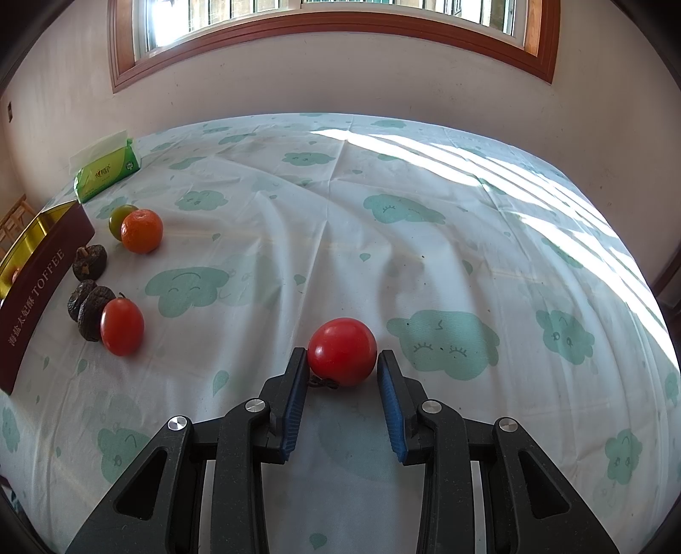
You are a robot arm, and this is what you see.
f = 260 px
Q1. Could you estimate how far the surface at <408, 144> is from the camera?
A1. Looks like 34.3 cm.

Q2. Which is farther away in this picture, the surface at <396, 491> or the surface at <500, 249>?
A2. The surface at <500, 249> is the farther one.

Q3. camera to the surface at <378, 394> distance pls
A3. Around 11.8 cm.

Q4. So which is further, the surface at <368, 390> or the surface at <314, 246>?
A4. Farther: the surface at <314, 246>

